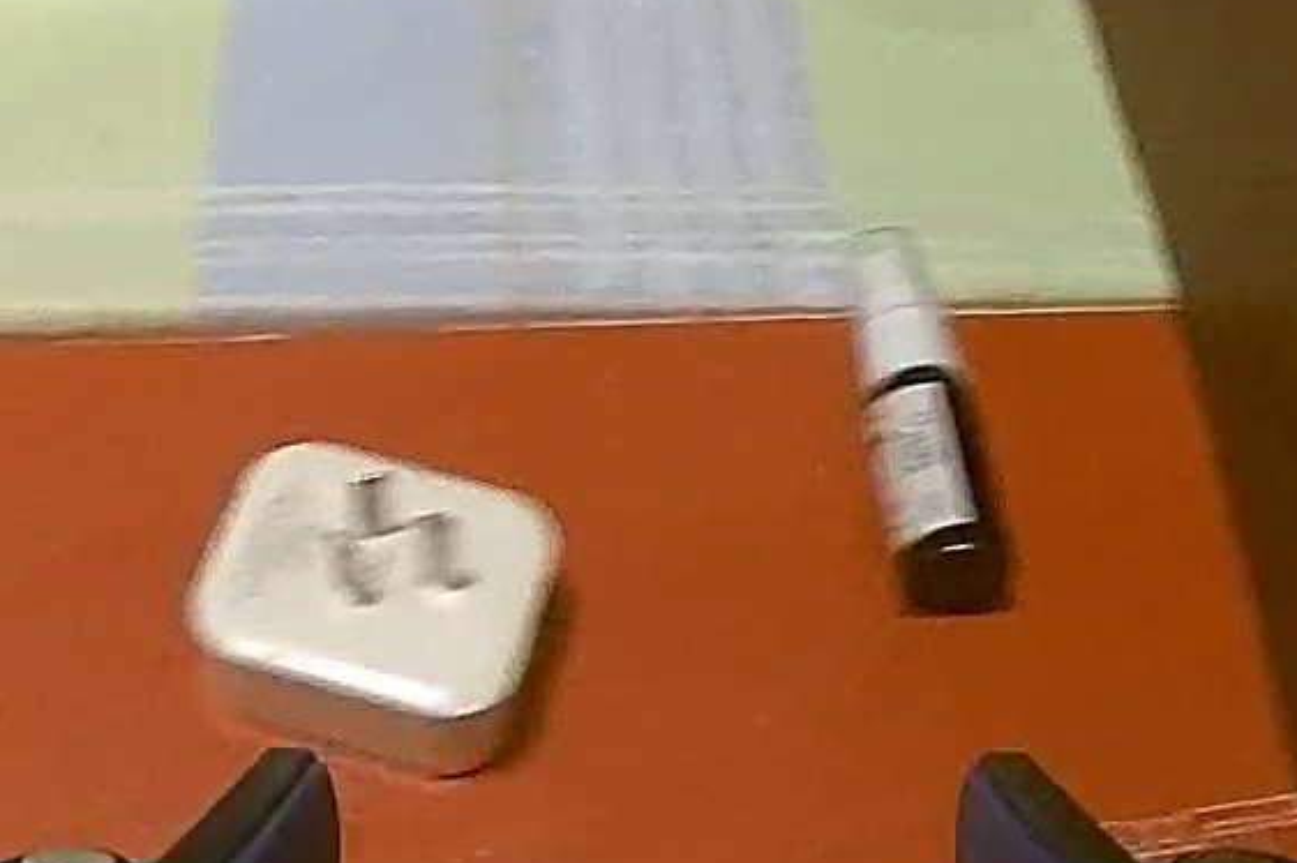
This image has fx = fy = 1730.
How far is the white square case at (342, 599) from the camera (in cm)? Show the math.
Actual size ≈ 6.3 cm
Edge pixels: (200, 560), (538, 653)
Size in the image = √((538 − 200)² + (653 − 560)²) = 351 px
Distance = focal length × actual size ÷ size in the image = 1730 × 6.3 ÷ 351 = 31.1 cm
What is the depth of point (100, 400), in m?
0.350
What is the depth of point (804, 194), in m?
0.411
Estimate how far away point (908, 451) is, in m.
0.346
